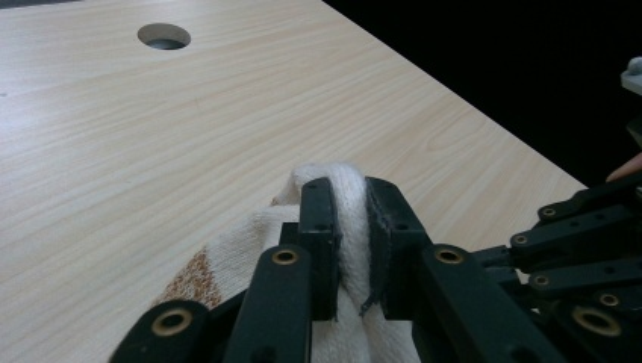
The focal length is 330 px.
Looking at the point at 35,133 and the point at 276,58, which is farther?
the point at 276,58

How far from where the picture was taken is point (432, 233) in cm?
27.1

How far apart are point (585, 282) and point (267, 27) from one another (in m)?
0.391

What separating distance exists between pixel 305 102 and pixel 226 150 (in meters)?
0.104

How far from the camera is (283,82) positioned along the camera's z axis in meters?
0.340

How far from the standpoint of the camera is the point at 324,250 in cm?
7.9

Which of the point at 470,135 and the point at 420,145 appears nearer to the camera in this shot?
the point at 420,145

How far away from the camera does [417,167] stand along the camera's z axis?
0.315m

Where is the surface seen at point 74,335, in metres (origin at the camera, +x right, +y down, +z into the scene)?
(-0.124, 0.077, 0.164)

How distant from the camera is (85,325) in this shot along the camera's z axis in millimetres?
167

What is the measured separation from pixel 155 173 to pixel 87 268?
0.248ft

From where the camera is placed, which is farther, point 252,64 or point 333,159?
point 252,64

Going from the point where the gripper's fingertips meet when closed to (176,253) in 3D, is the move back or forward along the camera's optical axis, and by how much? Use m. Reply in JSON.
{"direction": "forward", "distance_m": 0.089}

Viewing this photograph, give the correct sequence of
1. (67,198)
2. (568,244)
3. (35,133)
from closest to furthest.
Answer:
(568,244)
(67,198)
(35,133)

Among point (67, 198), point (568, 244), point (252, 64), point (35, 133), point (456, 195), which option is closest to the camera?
point (568, 244)

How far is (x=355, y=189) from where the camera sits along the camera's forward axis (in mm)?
111

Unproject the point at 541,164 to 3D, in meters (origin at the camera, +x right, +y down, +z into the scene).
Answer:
(0.254, -0.020, 0.376)

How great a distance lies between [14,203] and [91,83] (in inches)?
4.71

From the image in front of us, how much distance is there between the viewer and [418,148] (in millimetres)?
332

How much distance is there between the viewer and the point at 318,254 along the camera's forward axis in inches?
3.11

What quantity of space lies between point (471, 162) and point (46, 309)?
0.356 metres

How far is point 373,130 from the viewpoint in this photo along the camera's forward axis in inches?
13.02

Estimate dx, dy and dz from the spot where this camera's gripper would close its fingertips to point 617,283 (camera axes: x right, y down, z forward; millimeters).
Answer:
(103, 31, 11)

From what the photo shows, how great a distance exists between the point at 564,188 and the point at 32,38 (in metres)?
0.542

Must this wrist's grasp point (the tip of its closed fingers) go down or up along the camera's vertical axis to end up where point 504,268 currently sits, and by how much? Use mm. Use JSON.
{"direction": "down", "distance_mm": 35}

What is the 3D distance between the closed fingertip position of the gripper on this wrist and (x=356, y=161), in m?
0.187

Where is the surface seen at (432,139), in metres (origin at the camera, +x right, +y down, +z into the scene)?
(0.117, -0.044, 0.348)
